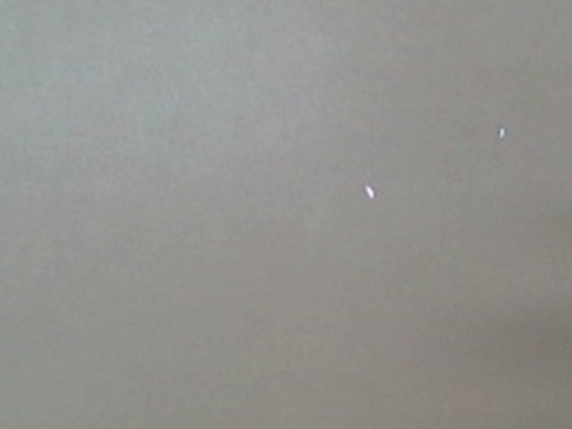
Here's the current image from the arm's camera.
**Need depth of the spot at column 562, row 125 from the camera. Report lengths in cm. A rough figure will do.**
57 cm

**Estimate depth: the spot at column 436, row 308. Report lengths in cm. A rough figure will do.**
59 cm

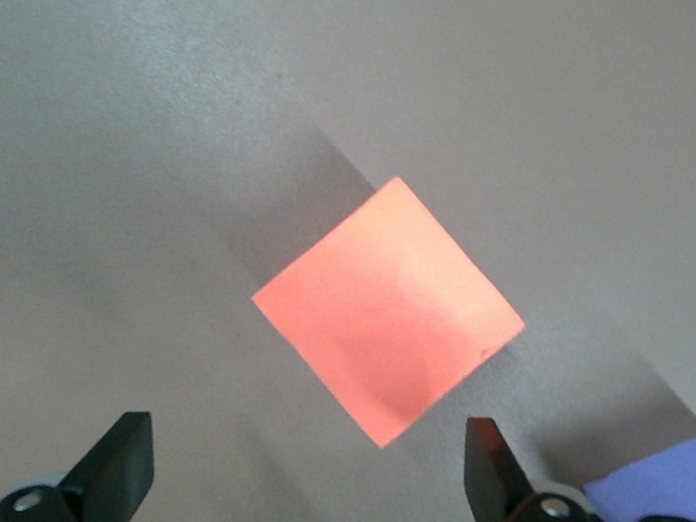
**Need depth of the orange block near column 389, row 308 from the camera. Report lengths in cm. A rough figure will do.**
17 cm

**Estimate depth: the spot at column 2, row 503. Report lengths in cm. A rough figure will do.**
11 cm

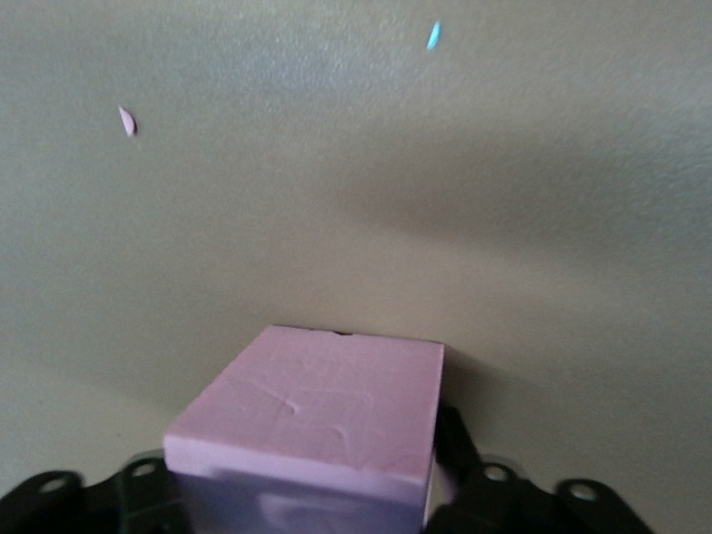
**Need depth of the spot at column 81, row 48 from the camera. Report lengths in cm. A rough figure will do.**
14 cm

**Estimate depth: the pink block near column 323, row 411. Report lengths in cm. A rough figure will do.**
11 cm

